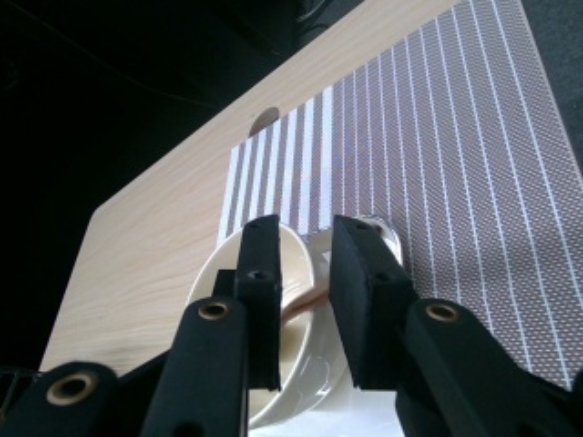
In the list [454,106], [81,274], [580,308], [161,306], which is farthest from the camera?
[81,274]

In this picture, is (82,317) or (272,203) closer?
(272,203)

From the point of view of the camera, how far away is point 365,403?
0.742ft

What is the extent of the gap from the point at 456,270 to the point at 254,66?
62.98 inches

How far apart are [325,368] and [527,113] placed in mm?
181

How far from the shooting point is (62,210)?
4.348ft

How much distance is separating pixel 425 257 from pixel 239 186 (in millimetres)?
236

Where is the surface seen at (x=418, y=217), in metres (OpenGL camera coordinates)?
(0.079, 0.001, -0.254)

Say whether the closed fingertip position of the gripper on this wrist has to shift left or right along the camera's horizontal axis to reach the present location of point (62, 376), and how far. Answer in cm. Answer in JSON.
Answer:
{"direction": "left", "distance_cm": 3.4}

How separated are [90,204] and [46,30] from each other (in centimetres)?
61.8

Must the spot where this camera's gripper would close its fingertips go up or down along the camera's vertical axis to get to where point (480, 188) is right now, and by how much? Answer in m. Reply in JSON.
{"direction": "up", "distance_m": 0.024}

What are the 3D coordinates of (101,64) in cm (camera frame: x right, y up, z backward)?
(-71.1, 57.6, -142.7)

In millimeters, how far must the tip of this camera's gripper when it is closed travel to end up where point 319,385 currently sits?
124

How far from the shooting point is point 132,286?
52.4 cm

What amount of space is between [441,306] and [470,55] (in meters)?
0.259

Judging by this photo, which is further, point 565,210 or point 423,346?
point 565,210

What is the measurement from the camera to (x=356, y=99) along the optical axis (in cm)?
34.5

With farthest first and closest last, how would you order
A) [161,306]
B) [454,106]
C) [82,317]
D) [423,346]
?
[82,317], [161,306], [454,106], [423,346]

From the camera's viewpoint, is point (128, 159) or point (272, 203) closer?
point (272, 203)

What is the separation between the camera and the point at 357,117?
1.094ft

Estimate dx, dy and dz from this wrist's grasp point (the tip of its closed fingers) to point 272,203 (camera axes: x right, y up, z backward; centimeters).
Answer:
(-2.0, 2.1, -25.6)

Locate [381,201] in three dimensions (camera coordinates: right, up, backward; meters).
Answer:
(0.062, 0.012, -0.280)

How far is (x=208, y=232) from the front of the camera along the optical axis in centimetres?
43.2

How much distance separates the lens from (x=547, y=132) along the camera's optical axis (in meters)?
0.220

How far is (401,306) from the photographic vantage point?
3.03 inches

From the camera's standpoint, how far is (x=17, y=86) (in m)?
1.295

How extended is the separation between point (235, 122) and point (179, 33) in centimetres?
119.3
